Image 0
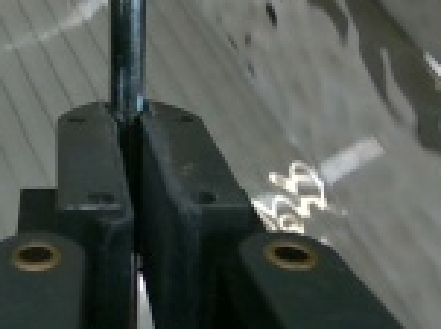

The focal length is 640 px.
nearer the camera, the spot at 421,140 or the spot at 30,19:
The spot at 421,140
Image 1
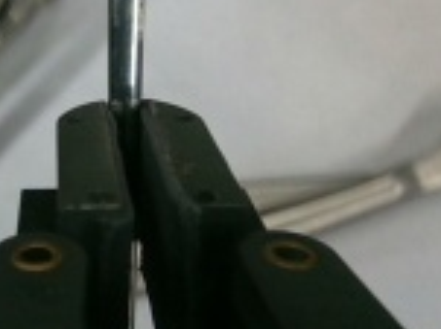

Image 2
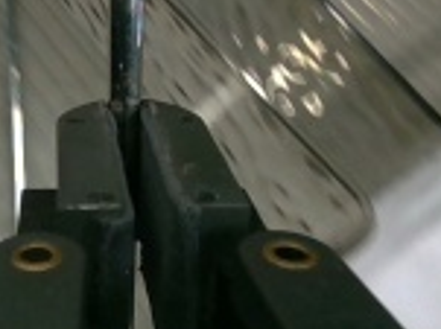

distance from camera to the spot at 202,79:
0.237 meters
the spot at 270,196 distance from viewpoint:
0.247 meters
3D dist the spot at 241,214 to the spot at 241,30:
0.221 meters
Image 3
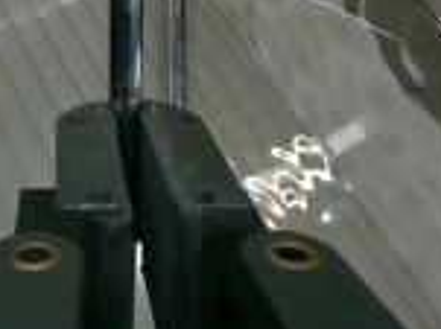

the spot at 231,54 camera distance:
0.243 meters
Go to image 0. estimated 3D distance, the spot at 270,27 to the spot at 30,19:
0.094 meters
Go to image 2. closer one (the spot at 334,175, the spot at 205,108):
The spot at 334,175
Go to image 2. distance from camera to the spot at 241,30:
0.286 meters
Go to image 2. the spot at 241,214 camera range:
0.075 meters
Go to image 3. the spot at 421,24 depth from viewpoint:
0.177 meters
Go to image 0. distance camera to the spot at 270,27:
0.228 meters
